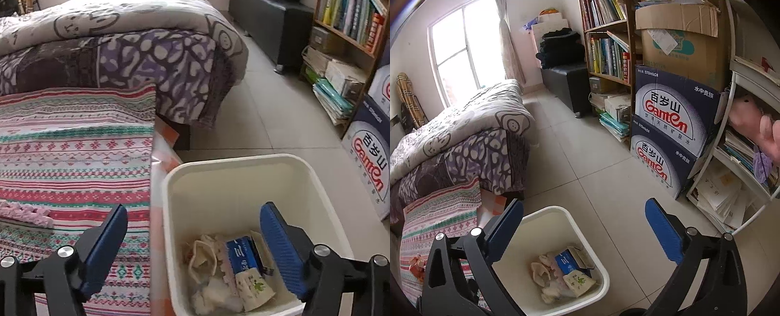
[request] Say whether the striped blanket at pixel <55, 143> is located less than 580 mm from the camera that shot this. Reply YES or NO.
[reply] YES
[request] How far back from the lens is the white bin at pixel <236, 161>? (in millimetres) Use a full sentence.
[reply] The distance between the camera and the white bin at pixel <236, 161> comes out to 311 mm.
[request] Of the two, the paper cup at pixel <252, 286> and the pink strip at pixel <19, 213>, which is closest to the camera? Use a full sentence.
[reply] Out of the paper cup at pixel <252, 286> and the pink strip at pixel <19, 213>, closest to the camera is the pink strip.
